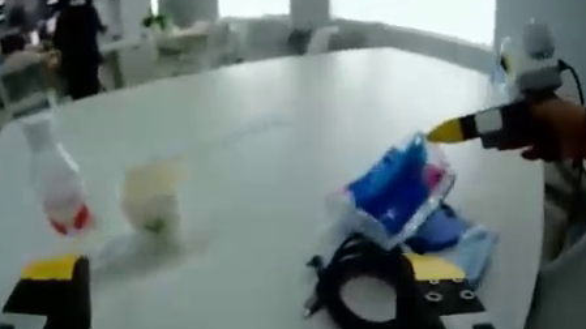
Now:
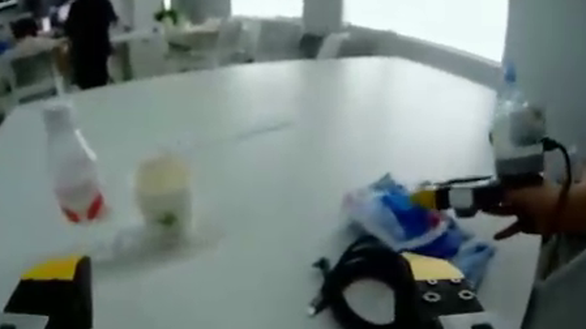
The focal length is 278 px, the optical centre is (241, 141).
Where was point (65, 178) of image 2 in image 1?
[52, 191]
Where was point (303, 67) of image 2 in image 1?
[293, 63]
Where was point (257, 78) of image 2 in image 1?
[248, 78]
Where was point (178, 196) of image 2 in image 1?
[164, 202]
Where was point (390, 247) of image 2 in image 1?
[386, 243]
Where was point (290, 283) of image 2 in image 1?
[284, 284]
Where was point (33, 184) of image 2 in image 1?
[26, 198]
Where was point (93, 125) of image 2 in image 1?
[83, 136]
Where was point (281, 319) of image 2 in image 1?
[275, 321]
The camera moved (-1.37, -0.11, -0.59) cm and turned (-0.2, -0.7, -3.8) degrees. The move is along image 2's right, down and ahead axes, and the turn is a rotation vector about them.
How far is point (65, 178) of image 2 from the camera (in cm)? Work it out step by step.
Same point in image 1: (52, 191)
Lens distortion: too large to triangulate
Depth ≈ 21.2 cm
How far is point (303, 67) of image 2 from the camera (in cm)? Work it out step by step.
Same point in image 1: (293, 63)
Lens distortion: small
Without the rotation = (293, 63) rotated by (0.2, 0.7, 3.8) degrees = (302, 66)
Shift in x = 302 − 303 = -1 px, too small to triangulate
Depth ≈ 119.0 cm
